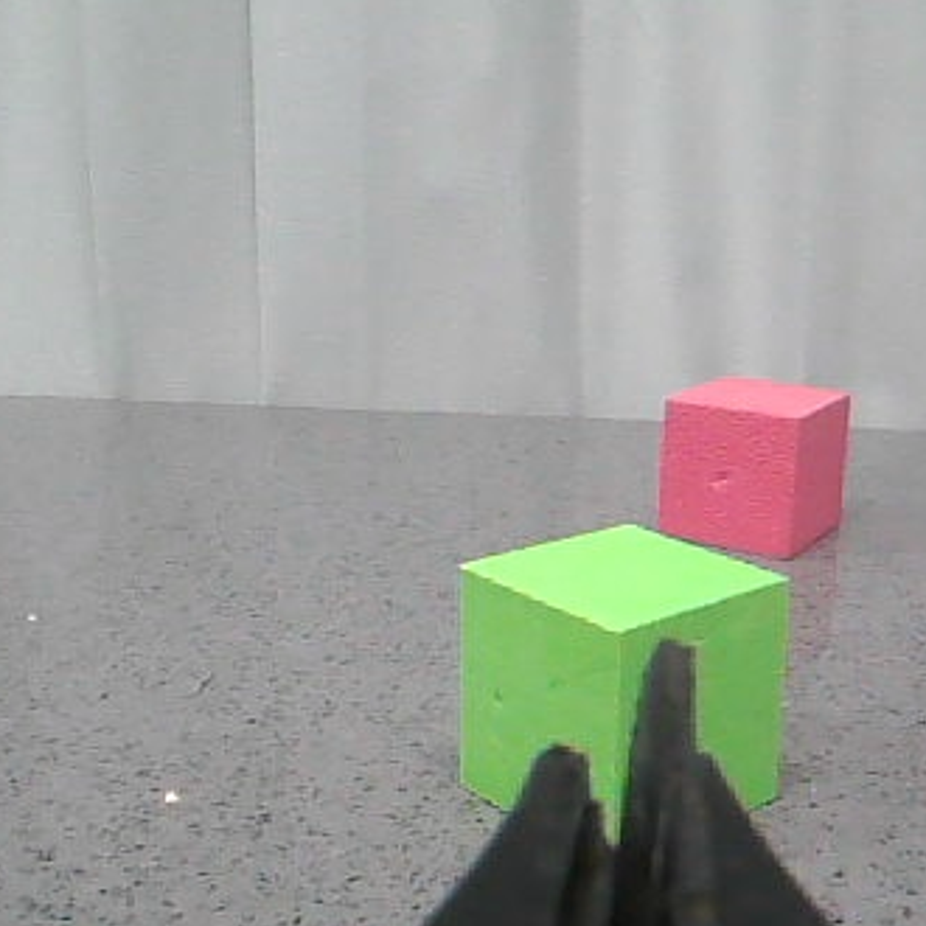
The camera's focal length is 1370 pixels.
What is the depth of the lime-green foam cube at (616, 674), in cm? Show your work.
Physical size ≈ 8.1 cm
Edge pixels: (464, 674), (784, 674)
Size in pixels = 784 - 464 = 320 px
Depth = focal length × physical size / size in pixels = 1370 × 8.1 / 320 = 34.7 cm
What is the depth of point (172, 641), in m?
0.451
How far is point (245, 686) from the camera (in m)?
0.419
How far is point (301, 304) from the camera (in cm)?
77.8
